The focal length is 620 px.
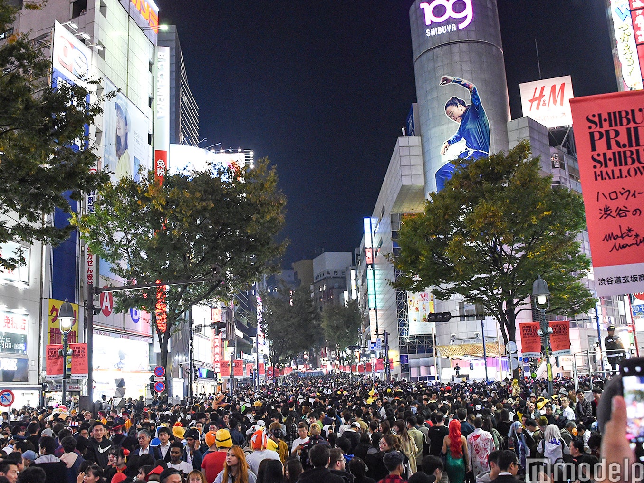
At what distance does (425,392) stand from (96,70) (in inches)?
1326

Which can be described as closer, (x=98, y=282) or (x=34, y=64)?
(x=34, y=64)

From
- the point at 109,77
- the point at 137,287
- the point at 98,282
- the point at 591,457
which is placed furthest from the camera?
the point at 109,77

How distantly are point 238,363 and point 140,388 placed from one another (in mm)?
17225

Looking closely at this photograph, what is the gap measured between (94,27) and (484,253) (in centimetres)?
3652

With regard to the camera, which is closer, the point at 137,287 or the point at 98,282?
the point at 137,287

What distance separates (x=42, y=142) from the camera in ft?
44.4

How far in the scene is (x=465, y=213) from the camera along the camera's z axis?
2611 centimetres

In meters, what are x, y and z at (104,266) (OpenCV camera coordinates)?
(-14.47, 1.66, 41.40)

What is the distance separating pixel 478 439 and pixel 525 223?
52.6 ft

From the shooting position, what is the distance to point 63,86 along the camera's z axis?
46.5 ft

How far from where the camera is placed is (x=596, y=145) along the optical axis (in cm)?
696

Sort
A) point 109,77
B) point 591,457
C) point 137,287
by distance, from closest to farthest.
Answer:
1. point 591,457
2. point 137,287
3. point 109,77

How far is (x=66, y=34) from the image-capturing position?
4071 centimetres

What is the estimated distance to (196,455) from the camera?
9.99m

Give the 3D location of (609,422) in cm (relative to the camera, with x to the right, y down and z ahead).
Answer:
(110, 69, 235)

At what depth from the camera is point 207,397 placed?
44351mm

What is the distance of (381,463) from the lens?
8688mm

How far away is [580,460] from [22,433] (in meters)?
12.5

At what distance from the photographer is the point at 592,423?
1217 cm

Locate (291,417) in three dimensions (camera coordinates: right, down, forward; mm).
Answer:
(-765, 4446, 15634)

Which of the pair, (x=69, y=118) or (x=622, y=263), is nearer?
(x=622, y=263)

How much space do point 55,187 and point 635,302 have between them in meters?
59.4
